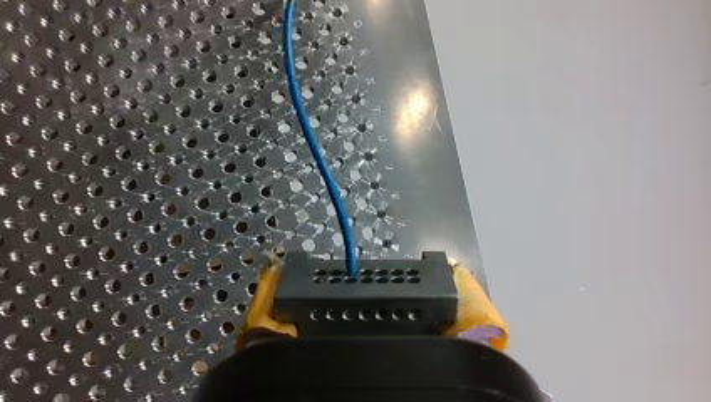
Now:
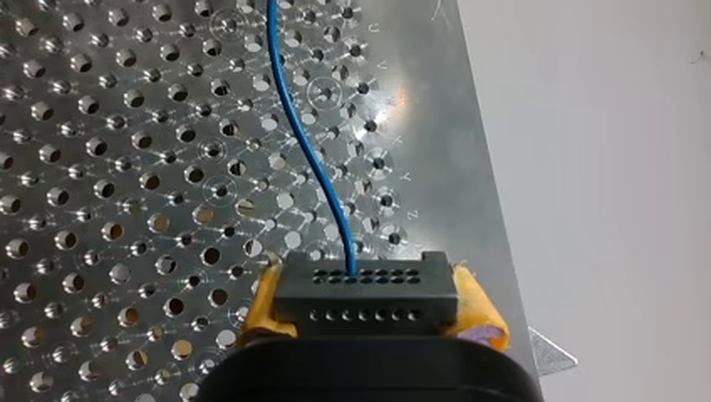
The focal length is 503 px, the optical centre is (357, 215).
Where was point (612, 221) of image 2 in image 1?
[582, 282]
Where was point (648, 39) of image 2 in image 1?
[613, 128]
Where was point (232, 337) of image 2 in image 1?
hidden
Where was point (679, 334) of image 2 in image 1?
[642, 374]
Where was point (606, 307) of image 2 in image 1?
[577, 353]
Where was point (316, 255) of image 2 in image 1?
hidden
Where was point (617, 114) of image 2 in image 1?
[586, 193]
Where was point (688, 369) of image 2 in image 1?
out of view
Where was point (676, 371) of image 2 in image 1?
out of view
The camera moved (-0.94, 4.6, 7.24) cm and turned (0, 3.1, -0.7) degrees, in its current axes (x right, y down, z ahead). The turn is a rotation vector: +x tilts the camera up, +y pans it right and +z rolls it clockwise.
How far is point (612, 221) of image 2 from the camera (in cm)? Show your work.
In image 1: (582, 282)
Lens distortion: small
Corrected for the turn = (582, 282) rotated by (0, -3.1, 0.7) degrees = (549, 283)
Parallax in x = 549 - 612 = -63 px
Pixels from centre = 549 - 357 = 192 px
Depth = (focal length · move right - pixels from centre · move ahead) / parallax = (503 · (-0.94) - 192 · 7.24) / (-63) = (-472.82 - 1390.08) / (-63) = -1862.9 / (-63) = 29.6 cm
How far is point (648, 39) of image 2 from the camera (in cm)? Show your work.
In image 1: (613, 128)
Lens distortion: small
Corrected for the turn = (613, 128) rotated by (0, -3.1, 0.7) degrees = (581, 133)
Parallax in y = 133 - 39 = 94 px
Pixels from centre = 133 - 215 = -82 px
Depth = (focal length · move down - pixels from centre · move ahead) / parallax = (503 · 4.6 - (-82) · 7.24) / 94 = (2313.8 - (-593.68)) / 94 = 2907.48 / 94 = 30.9 cm
